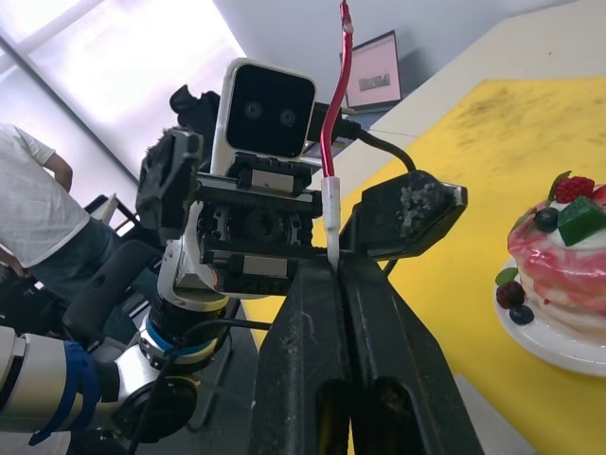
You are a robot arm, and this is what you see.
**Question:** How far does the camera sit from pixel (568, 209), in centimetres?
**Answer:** Somewhere near 20 centimetres.

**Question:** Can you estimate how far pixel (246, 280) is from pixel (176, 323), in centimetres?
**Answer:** Approximately 18 centimetres.

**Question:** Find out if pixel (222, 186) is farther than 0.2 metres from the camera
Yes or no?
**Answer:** no

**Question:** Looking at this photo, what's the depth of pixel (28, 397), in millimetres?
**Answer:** The depth is 248 millimetres.

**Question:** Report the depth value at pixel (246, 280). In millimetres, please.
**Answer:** 156 millimetres or so.

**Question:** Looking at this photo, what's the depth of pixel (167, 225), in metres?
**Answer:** Roughly 0.12 metres from the viewpoint.

